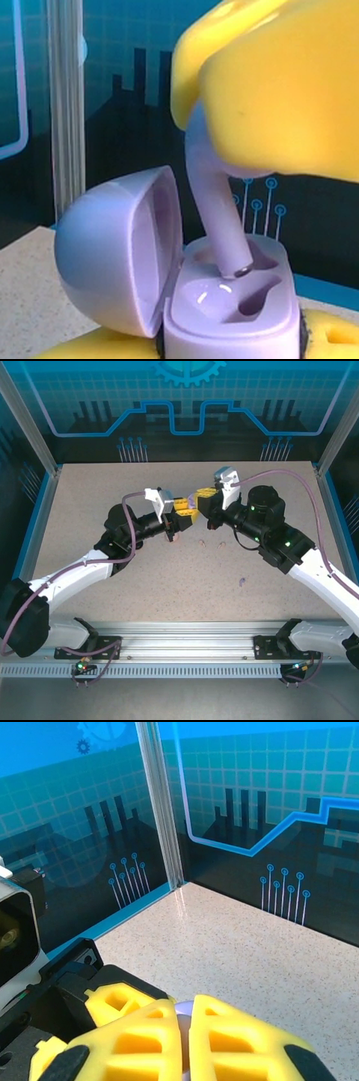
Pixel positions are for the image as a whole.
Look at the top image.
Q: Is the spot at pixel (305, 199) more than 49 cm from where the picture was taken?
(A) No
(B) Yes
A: B
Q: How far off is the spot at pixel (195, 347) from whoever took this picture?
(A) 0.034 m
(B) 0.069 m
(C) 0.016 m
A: B
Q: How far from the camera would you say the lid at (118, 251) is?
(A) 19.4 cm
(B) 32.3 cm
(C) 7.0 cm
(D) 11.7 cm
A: C
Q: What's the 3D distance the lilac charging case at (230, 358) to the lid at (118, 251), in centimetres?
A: 2.1 cm
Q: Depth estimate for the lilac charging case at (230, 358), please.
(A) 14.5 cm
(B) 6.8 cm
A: B
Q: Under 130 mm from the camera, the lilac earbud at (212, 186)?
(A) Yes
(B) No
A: A
